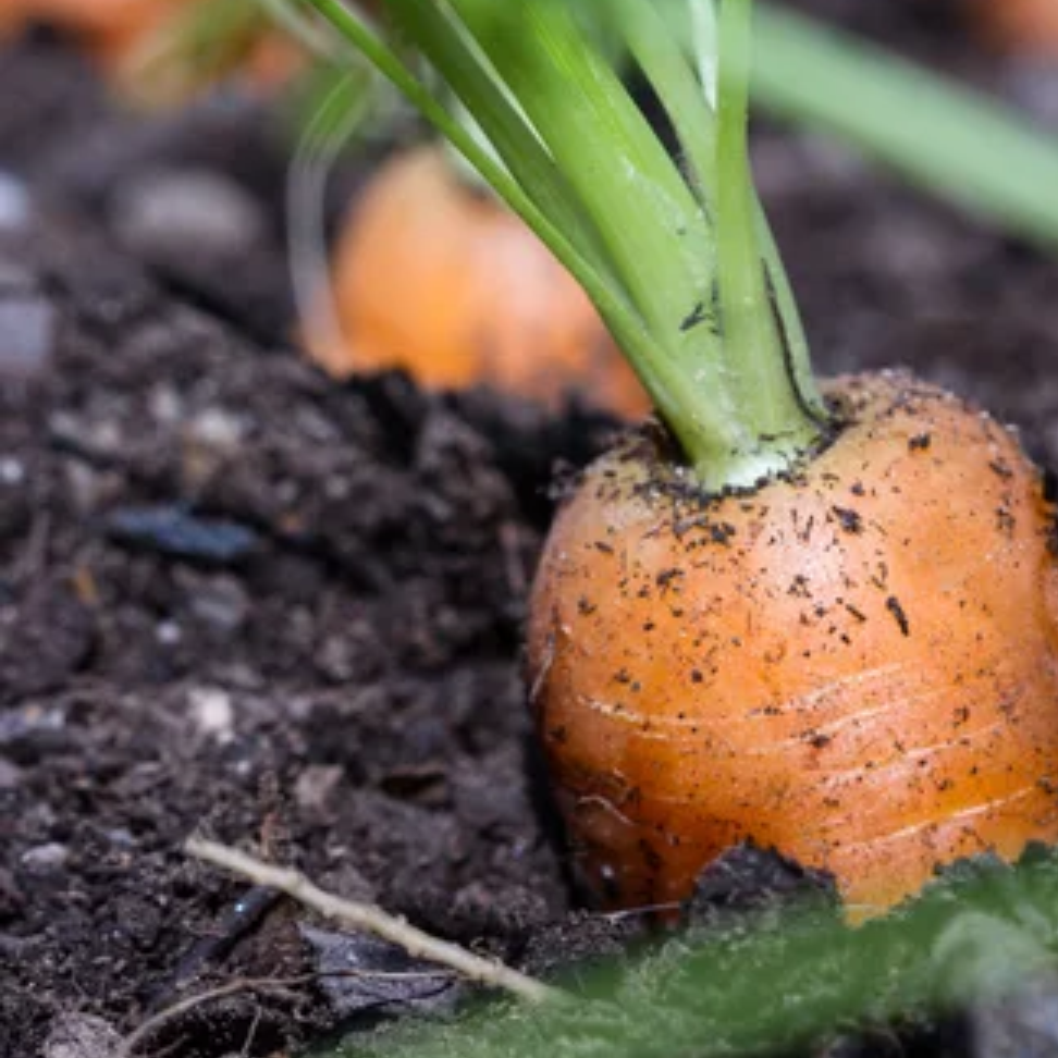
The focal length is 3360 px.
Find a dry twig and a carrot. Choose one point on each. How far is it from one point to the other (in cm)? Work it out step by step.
Dry twig: at (367, 919), depth ≈ 21.2 cm
Carrot: at (824, 657), depth ≈ 22.0 cm
Difference across the image ≈ 3.4 cm
Depth difference = 22.0 − 21.2 = 0.8 cm
Straight-line distance = √(difference across the image² + depth difference²) = √(3.4² + 0.8²) = 3.5 cm
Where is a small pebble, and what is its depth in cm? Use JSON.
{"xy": [1013, 1020], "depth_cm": 19.7}
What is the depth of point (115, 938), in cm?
23.5
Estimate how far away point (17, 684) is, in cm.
27.1
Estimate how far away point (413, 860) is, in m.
0.248
